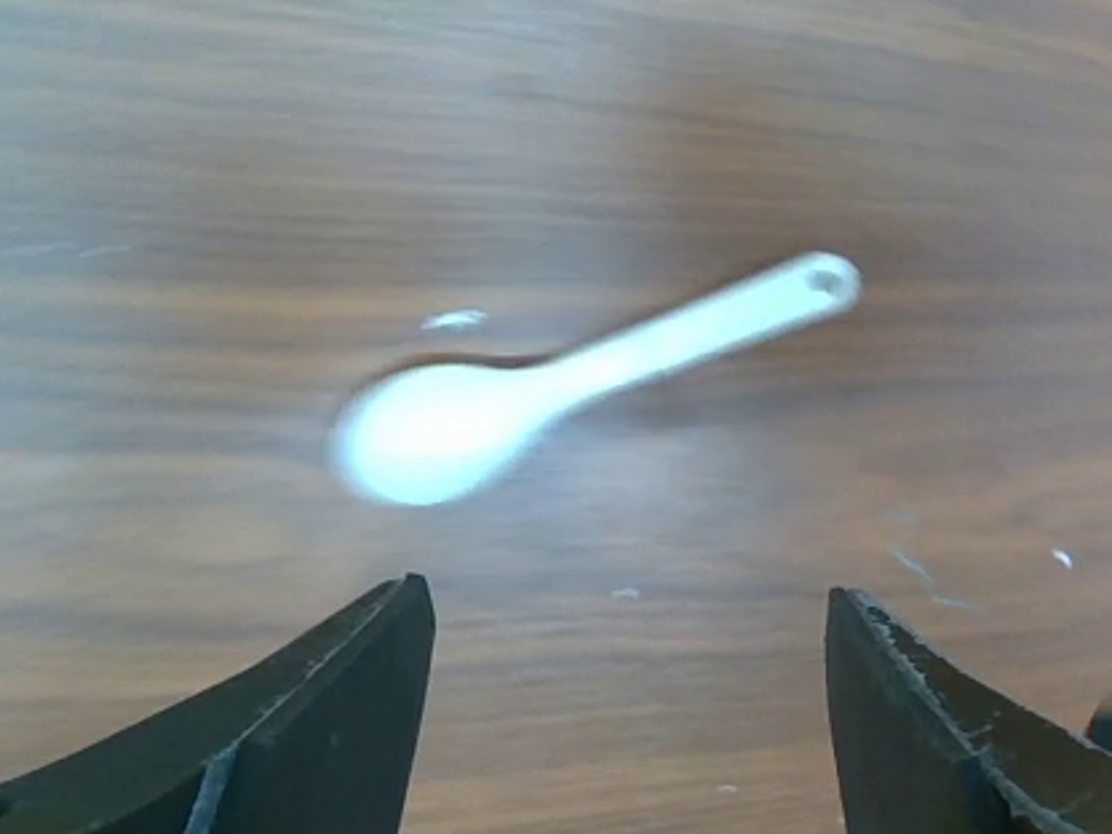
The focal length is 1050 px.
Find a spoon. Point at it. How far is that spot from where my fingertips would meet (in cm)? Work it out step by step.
Where the fingertips would meet: pixel (625, 609), depth: about 14.8 cm
Spoon: pixel (431, 434), depth: about 24.9 cm
Ahead = object depth - fingertip depth = 24.9 - 14.8 = 10.1 cm
Right of the fingertips: about -5.2 cm
Down from the fingertips: about -2.5 cm
Distance = sqrt(ahead^2 + right^2 + down^2) = sqrt(10.1^2 + (-5.2)^2 + (-2.5)^2) = 11.6 cm
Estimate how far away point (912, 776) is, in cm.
9.6
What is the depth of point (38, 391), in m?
0.217
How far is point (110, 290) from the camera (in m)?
0.216
